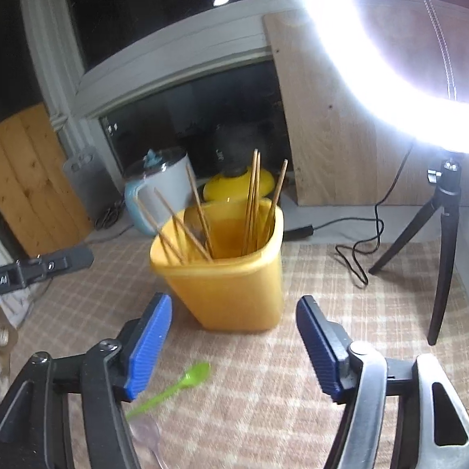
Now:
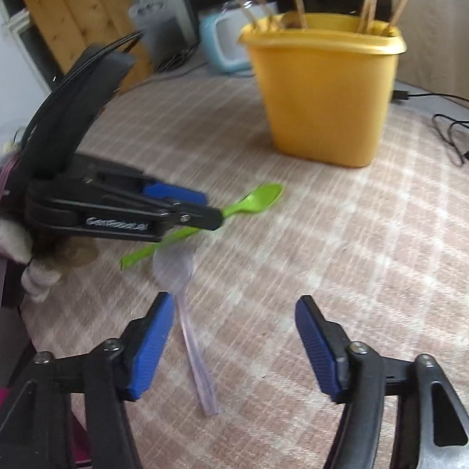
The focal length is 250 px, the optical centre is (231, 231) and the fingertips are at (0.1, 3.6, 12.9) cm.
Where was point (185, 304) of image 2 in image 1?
[160, 454]
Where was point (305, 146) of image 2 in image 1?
[223, 324]
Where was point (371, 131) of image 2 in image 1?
[270, 308]
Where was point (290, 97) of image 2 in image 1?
[202, 303]
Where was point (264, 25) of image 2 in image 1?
[172, 229]
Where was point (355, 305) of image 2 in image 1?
[276, 438]
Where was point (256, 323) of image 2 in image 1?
[210, 460]
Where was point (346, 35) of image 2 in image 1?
[230, 263]
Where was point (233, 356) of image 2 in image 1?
out of view
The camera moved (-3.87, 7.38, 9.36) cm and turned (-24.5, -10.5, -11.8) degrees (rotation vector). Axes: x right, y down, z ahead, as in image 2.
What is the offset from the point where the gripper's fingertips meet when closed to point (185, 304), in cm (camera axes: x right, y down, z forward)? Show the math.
Same point in image 1: (160, 454)
Lens distortion: too large to triangulate
Depth by eye ≈ 19.9 cm
Right of the camera ≈ -3.8 cm
Down from the camera ≈ 6.0 cm
From the fingertips = (right, down, depth) - fingertips = (-3.8, 6.0, 19.9) - (0.1, 3.6, 12.9) = (-3.9, 2.4, 7.0) cm
Between the fingers? no
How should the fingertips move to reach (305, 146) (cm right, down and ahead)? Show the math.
Same point in image 1: (223, 324)
Lens distortion: too large to triangulate
Depth by eye ≈ 23.8 cm
Right of the camera ≈ 7.6 cm
Down from the camera ≈ -8.8 cm
From the fingertips = (right, down, depth) - fingertips = (7.6, -8.8, 23.8) - (0.1, 3.6, 12.9) = (7.5, -12.4, 10.9) cm
Between the fingers? no
